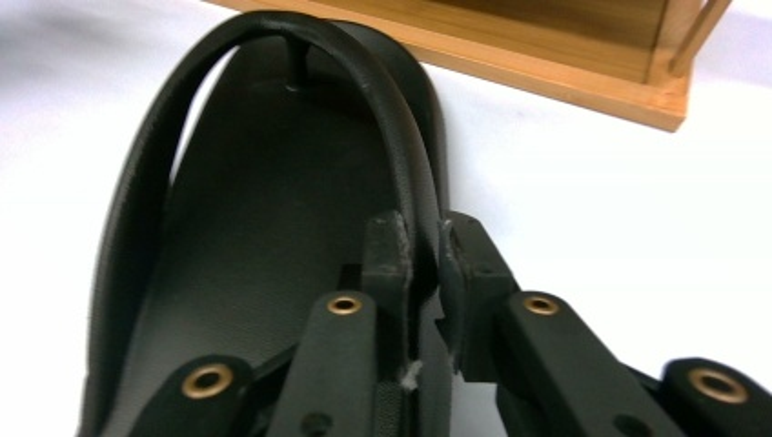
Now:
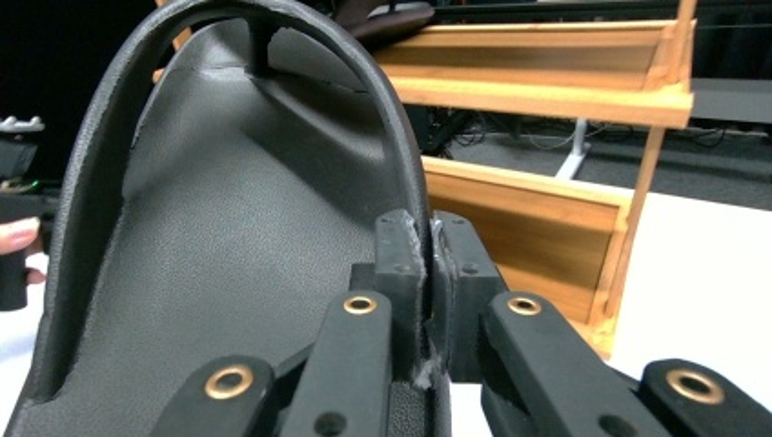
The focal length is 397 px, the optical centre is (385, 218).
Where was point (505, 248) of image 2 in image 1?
[521, 3]
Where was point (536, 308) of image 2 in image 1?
on the gripper
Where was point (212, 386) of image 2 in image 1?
on the gripper
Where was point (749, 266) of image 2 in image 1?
out of view
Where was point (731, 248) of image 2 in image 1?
out of view
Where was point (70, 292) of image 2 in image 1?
moved
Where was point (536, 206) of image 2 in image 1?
out of view
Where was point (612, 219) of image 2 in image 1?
out of view
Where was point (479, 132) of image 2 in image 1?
out of view
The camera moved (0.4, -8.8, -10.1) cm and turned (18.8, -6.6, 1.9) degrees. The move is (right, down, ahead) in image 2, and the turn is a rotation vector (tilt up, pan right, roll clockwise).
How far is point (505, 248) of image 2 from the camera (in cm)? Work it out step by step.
Match in image 1: (521, 3)
Lens distortion: small
Corrected for the turn = (521, 3) rotated by (-18.8, 6.6, -1.9) degrees = (551, 141)
Parallax in y = 141 - 248 = -107 px
Pixels from centre = 141 - 218 = -77 px
Depth = (focal length * move down - pixels from centre * move ahead) / parallax = (397 * (-8.8) - (-77) * (-10.1)) / (-107) = (-3493.6 - 777.7) / (-107) = -4271.3 / (-107) = 39.9 cm
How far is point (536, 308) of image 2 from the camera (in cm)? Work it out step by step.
Match in image 1: it moves with the camera, so can't triangulate
Depth ≈ 7.0 cm
